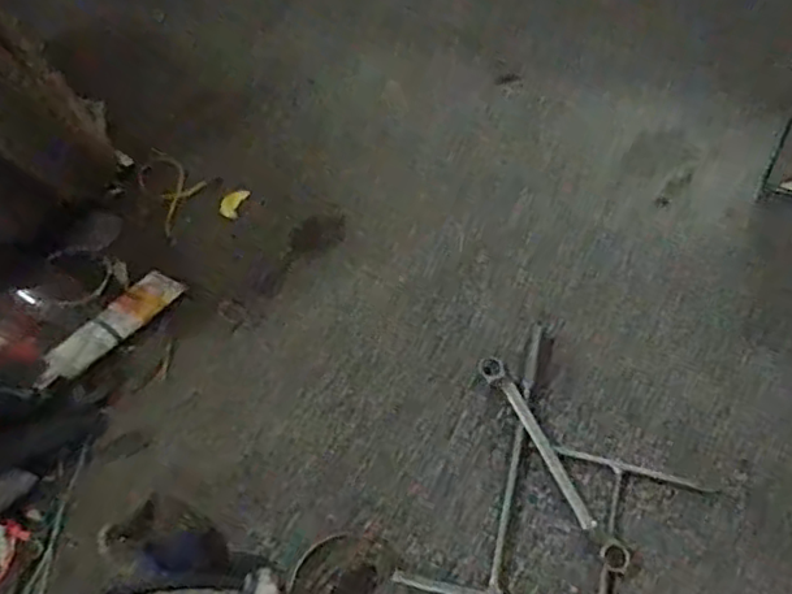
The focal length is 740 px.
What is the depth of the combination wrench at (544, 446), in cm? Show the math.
Opposite edges: (483, 358), (596, 529)
Physical size across the line of sight ≈ 21.3 cm
Size in the image = √((596 - 483)² + (529 - 358)²) = 205 px
Depth = focal length · physical size / size in the image = 740 · 21.3 / 205 = 76.9 cm
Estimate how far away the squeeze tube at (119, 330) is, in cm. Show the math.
Opposite edges: (36, 387), (172, 279)
Physical size across the line of sight ≈ 19.7 cm
Size in the image = √((172 - 36)² + (387 - 279)²) = 174 px
Depth = focal length · physical size / size in the image = 740 · 19.7 / 174 = 83.8 cm
